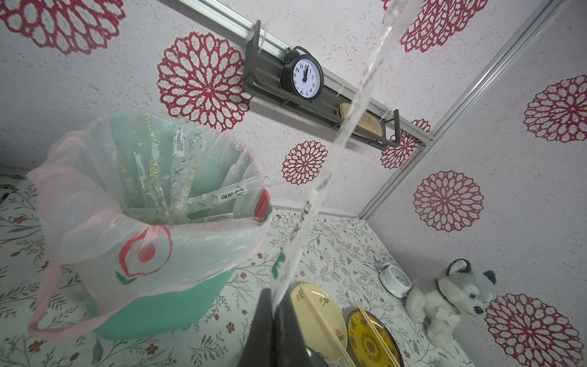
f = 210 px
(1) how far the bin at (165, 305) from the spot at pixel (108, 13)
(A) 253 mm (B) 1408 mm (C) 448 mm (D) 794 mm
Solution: C
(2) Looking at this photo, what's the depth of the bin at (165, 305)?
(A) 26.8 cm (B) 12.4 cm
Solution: A
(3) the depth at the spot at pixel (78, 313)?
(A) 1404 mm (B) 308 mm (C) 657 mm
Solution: B
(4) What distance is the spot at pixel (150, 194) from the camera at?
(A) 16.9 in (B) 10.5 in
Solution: B
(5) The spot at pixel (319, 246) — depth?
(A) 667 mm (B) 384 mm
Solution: A
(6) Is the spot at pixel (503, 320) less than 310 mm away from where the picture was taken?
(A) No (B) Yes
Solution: A
